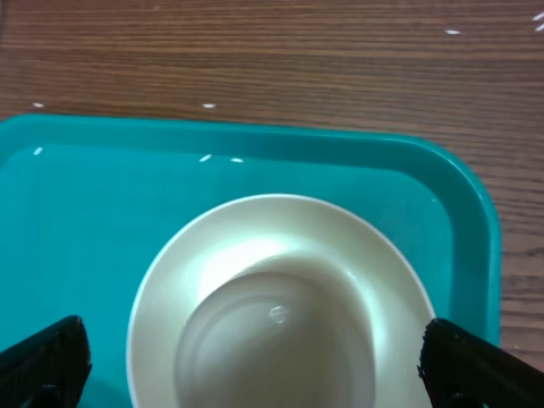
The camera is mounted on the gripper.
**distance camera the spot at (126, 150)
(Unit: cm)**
21.9

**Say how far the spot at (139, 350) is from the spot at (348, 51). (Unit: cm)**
19.0

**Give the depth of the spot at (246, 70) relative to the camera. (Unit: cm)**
22.2

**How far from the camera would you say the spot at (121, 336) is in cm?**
19.7

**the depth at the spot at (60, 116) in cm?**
21.8

